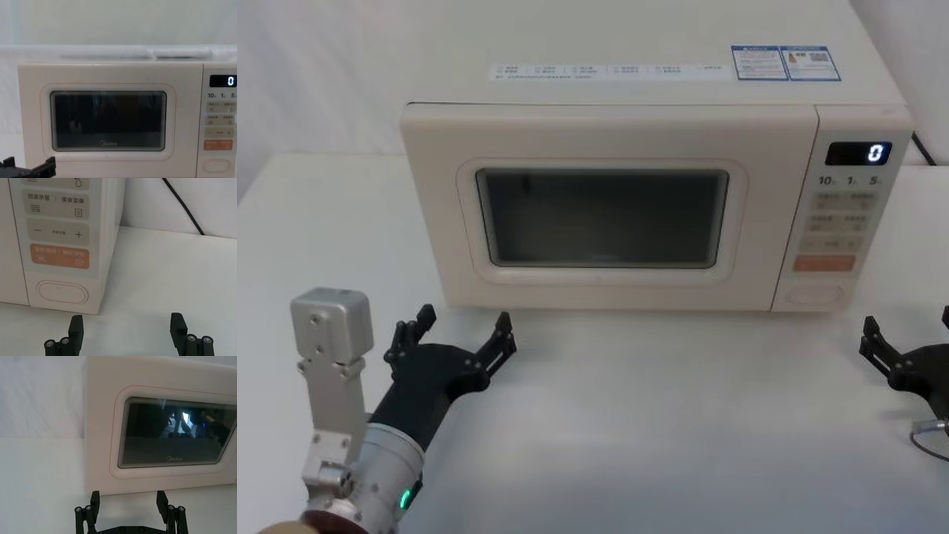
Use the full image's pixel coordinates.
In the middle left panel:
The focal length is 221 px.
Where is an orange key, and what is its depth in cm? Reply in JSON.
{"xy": [59, 255], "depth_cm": 21.5}
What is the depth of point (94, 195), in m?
0.182
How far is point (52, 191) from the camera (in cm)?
18.4
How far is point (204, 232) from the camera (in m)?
0.495
